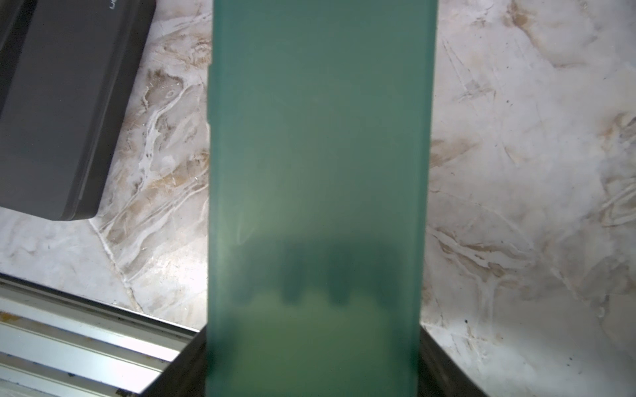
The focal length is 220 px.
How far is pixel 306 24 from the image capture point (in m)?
0.071

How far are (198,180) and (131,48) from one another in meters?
0.116

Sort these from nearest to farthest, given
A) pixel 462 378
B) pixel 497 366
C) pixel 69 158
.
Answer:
1. pixel 462 378
2. pixel 69 158
3. pixel 497 366

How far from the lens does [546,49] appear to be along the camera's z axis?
206 millimetres

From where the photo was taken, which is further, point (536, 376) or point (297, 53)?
point (536, 376)

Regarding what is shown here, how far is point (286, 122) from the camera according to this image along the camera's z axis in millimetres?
72

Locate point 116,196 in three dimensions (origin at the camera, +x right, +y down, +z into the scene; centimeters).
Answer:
(-17.1, -0.1, 19.3)

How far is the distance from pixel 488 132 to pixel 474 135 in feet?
0.041

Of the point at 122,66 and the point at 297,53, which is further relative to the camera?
the point at 122,66

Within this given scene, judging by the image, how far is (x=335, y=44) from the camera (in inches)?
2.84

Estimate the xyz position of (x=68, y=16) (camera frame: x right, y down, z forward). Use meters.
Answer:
(-0.193, -0.133, 0.175)

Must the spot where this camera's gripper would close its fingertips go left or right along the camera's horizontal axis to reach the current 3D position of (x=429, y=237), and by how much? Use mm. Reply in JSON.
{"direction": "right", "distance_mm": 101}

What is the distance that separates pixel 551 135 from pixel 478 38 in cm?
10.5

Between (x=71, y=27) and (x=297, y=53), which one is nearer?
(x=297, y=53)

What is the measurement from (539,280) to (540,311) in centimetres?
2.5

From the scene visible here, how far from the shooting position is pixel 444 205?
0.645 ft

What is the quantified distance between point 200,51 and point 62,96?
10.8 cm

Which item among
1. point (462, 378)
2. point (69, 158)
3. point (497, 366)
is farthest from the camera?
point (497, 366)

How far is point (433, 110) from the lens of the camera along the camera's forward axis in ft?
0.660

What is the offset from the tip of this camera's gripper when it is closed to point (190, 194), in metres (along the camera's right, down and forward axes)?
(-0.108, -0.053, 0.099)

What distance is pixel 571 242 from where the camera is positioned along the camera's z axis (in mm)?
196

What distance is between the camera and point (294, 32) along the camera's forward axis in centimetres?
7.1

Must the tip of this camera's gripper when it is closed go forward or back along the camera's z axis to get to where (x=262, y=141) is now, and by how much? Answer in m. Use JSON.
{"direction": "back", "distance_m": 0.023}

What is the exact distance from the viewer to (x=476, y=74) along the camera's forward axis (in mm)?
204

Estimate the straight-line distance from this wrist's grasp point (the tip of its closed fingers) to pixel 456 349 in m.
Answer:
0.170

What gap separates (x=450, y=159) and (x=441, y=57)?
3.50 inches

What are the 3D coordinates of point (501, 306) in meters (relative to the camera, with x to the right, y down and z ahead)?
(0.163, 0.088, 0.192)
